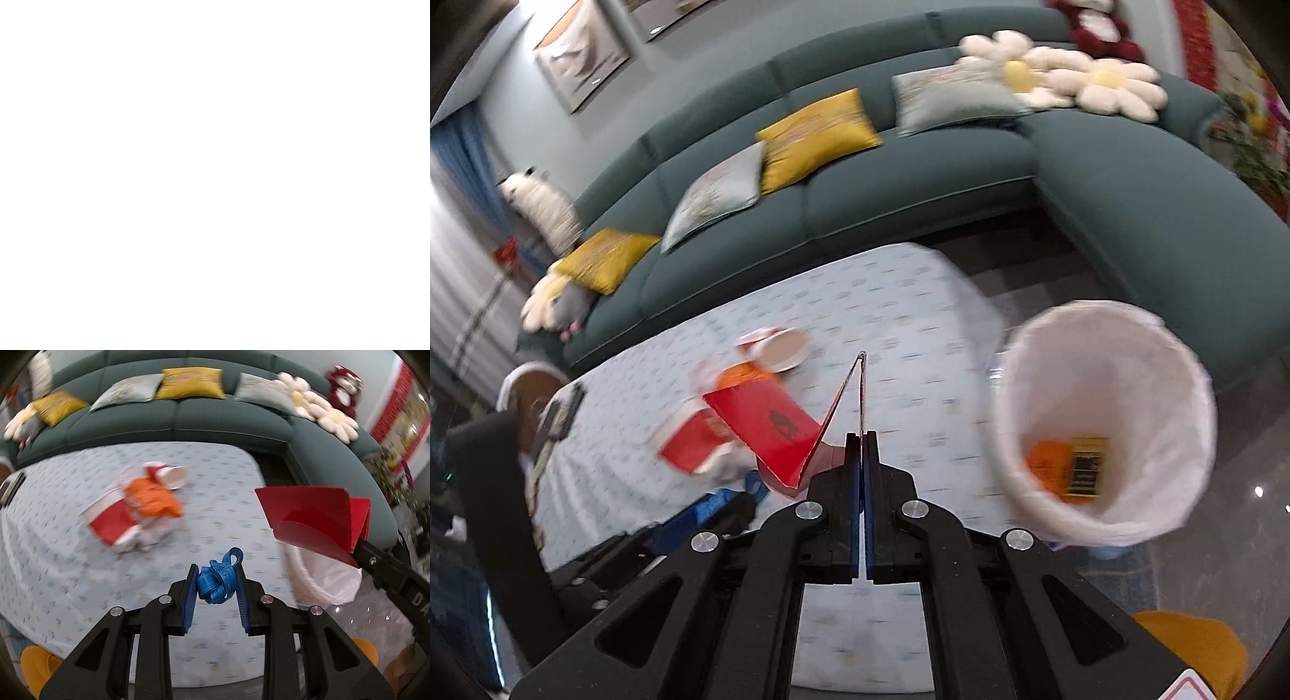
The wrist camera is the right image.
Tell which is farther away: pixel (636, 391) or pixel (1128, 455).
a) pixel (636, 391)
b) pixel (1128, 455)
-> a
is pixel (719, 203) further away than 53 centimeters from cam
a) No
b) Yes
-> b
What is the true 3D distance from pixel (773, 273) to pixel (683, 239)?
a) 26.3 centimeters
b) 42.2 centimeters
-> b
